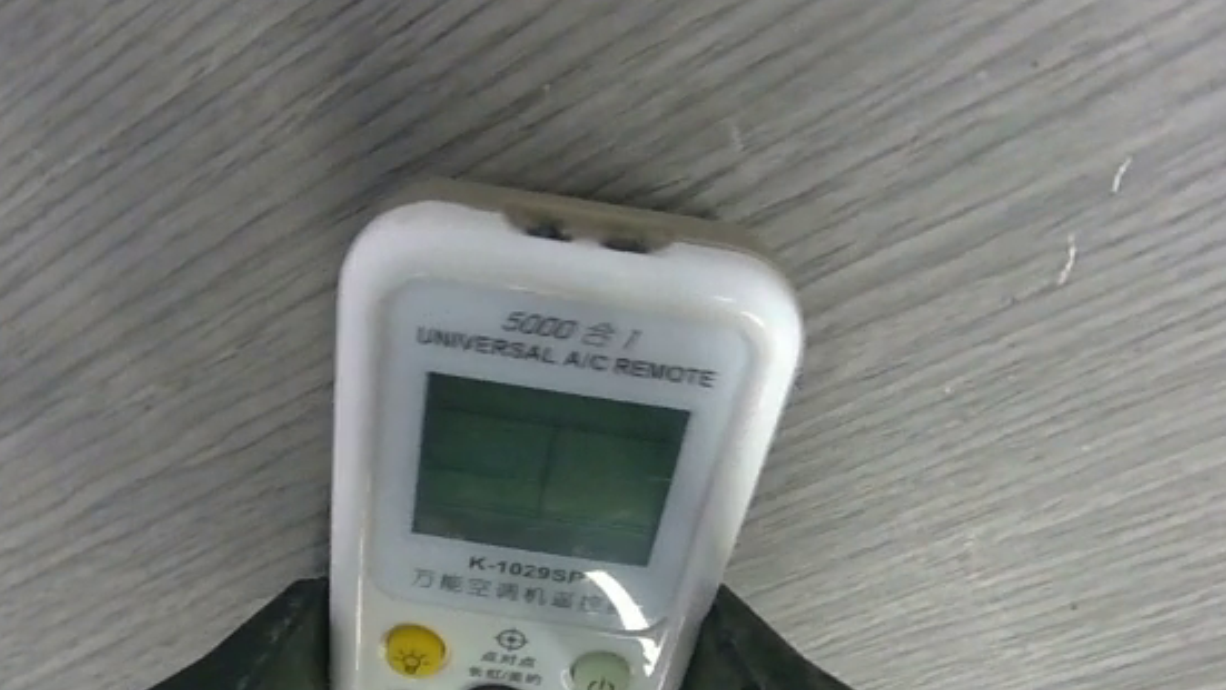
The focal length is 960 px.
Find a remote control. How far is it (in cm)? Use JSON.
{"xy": [568, 332], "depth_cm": 9.8}
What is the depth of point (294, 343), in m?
0.128
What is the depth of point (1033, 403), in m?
0.127
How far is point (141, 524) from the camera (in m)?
0.148
